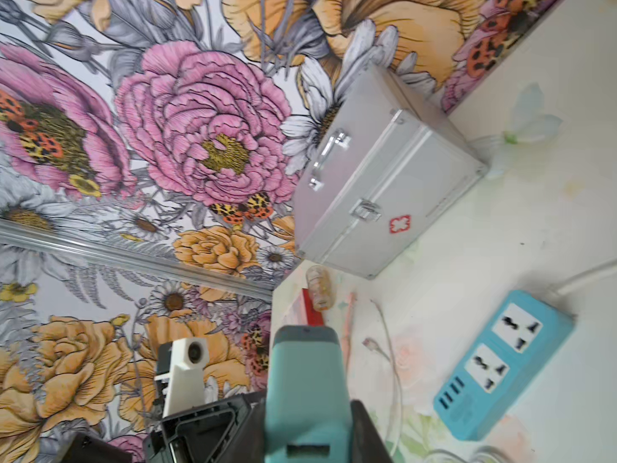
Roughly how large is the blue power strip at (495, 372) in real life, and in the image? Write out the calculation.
Real size ~ 16.2 cm
Opposite edges: (451, 433), (546, 304)
Size in the image = sqrt((546 - 451)**2 + (433 - 304)**2) = 160 px
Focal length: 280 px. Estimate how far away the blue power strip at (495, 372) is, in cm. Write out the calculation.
Distance = focal length * real size / size in the image = 280 * 16.2 / 160 = 28.4 cm
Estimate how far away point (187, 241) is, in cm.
81.3
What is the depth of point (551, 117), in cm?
33.0
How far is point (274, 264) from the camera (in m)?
0.91
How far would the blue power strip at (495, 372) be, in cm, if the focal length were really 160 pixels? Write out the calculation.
Distance = focal length * real size / size in the image = 160 * 16.2 / 160 = 16.2 cm
